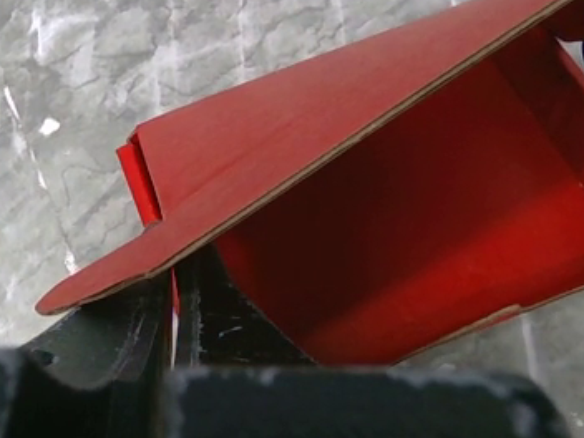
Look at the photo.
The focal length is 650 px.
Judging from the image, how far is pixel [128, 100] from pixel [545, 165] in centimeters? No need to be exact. 13 cm
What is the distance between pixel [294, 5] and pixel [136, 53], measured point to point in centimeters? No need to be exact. 6 cm
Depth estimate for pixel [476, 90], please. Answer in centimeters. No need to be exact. 21 cm
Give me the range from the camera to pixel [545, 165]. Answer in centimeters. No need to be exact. 21 cm
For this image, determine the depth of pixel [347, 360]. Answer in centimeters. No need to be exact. 19 cm
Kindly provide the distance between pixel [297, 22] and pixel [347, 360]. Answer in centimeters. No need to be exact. 11 cm
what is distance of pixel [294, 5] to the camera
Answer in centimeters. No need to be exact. 22 cm
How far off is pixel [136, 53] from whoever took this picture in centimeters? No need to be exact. 21 cm
